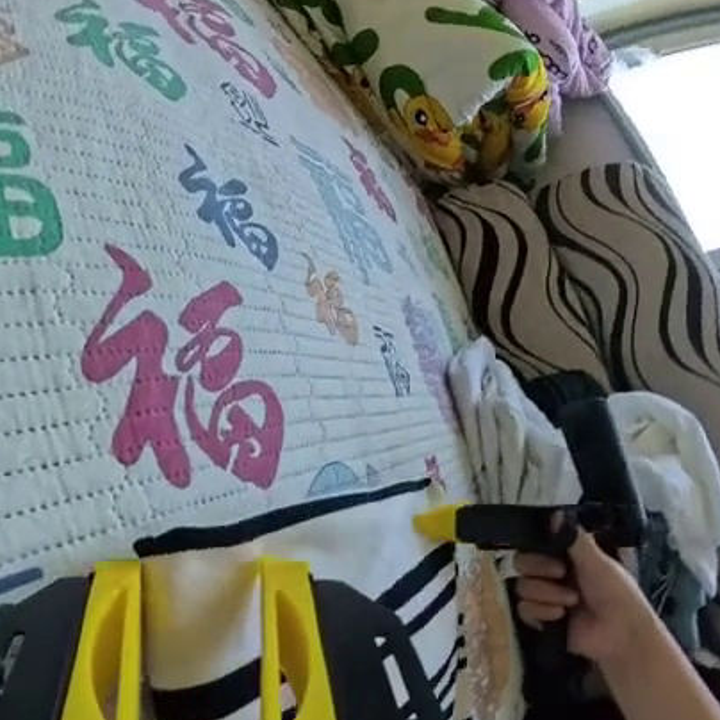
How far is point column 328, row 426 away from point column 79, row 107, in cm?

Roughly 27.4 centimetres in a straight line.

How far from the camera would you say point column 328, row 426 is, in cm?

36.4 centimetres from the camera.

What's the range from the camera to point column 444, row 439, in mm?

About 614 millimetres.

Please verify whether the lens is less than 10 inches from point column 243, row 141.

no

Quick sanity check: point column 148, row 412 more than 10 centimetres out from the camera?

yes

